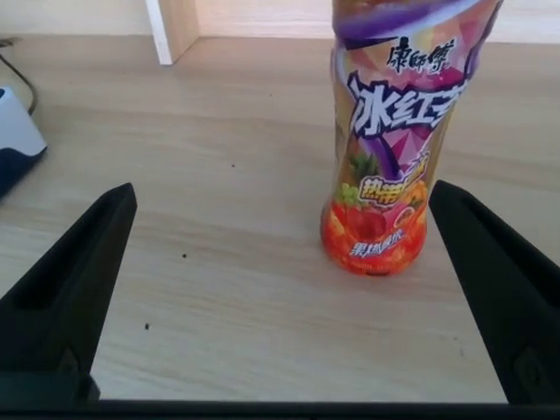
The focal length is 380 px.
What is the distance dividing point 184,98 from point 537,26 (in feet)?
1.219

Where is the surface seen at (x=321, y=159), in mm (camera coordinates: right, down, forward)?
(34, -41, 315)

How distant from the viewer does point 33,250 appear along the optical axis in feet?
0.878

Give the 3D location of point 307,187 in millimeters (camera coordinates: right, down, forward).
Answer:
(21, -17, 293)

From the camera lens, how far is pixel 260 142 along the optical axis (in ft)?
1.097

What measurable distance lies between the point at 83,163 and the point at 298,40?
0.285m

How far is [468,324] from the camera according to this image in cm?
21.1

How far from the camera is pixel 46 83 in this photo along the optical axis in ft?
1.453

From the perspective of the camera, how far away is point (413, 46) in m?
0.132

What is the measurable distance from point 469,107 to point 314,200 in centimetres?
17.8

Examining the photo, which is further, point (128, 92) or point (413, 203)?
point (128, 92)

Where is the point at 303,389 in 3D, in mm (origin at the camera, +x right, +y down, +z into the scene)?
(12, 92, 195)

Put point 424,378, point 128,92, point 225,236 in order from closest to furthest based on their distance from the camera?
1. point 424,378
2. point 225,236
3. point 128,92

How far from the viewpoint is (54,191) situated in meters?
0.309

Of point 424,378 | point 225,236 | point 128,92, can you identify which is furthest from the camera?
point 128,92

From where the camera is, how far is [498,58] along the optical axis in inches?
15.76

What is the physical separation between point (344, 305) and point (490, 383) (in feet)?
0.258

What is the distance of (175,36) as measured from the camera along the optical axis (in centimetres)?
45.3

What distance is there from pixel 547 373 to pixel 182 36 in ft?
1.615

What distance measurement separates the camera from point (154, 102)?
39.6 centimetres

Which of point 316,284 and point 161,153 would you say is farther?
point 161,153

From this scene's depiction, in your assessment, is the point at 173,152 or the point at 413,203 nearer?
the point at 413,203

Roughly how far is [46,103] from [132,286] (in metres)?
0.292
